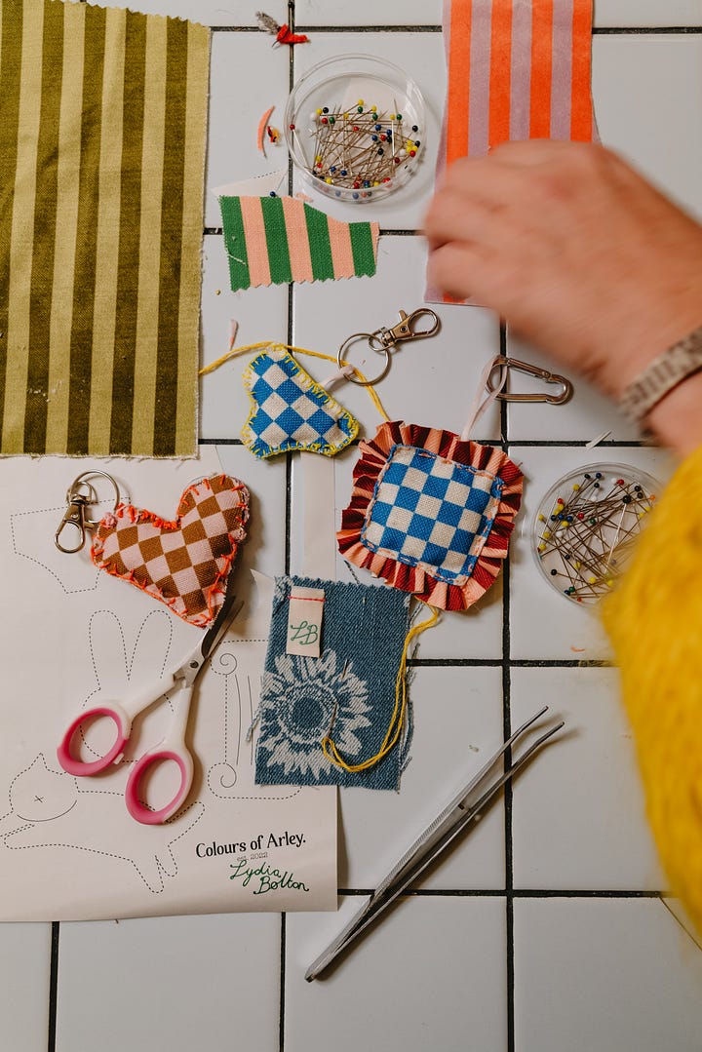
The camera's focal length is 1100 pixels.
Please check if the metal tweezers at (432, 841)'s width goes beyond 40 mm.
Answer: Nope
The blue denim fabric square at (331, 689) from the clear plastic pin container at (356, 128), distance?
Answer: About 325 mm
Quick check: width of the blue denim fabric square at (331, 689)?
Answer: About 75 mm
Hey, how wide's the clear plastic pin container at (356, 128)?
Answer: About 87 mm
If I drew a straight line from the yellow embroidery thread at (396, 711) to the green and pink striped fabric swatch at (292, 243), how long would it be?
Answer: About 273 mm
